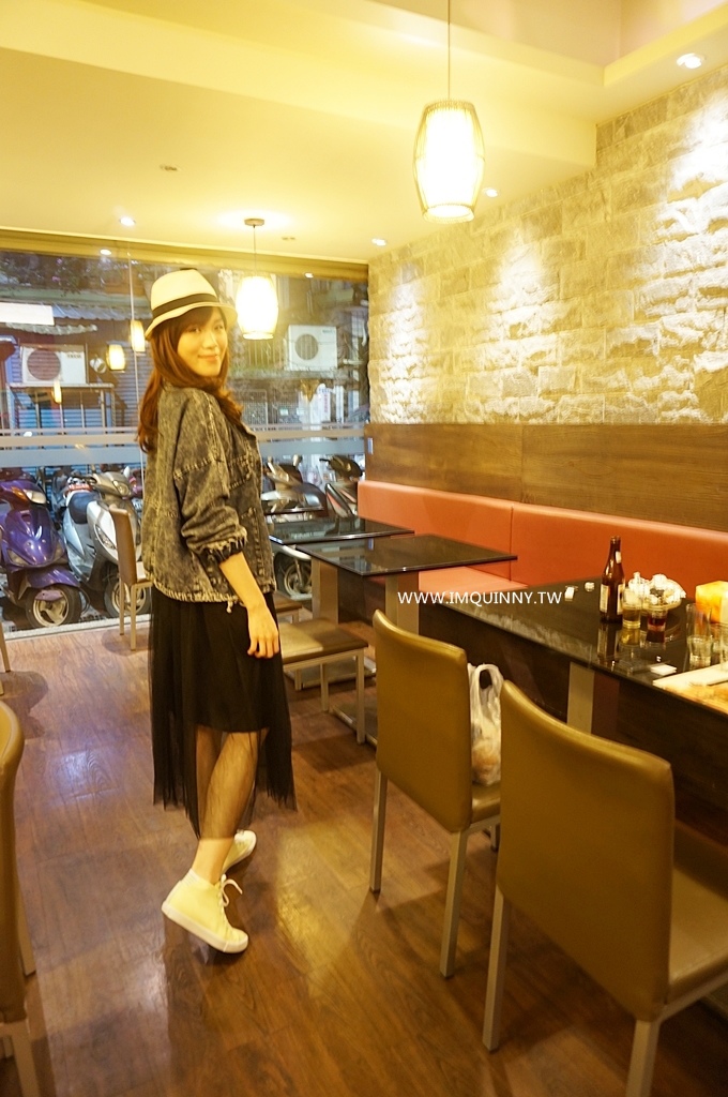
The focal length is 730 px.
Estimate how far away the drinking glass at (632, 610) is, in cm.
206.9
